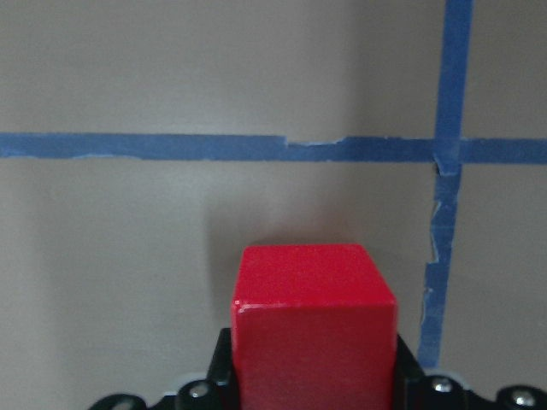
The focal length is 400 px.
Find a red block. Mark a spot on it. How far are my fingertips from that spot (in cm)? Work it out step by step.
Where the fingertips would meet: pixel (306, 348), depth: about 16.0 cm
Red block: pixel (314, 307), depth: about 11.3 cm
Ahead = object depth - fingertip depth = 11.3 - 16.0 = -4.7 cm
Right of the fingertips: about -0.2 cm
Down from the fingertips: about -2.9 cm
Total distance = sqrt(ahead^2 + right^2 + down^2) = sqrt((-4.7)^2 + (-0.2)^2 + (-2.9)^2) = 5.5 cm
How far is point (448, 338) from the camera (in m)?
0.174
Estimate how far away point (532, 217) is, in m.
0.160
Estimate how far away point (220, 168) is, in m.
0.157
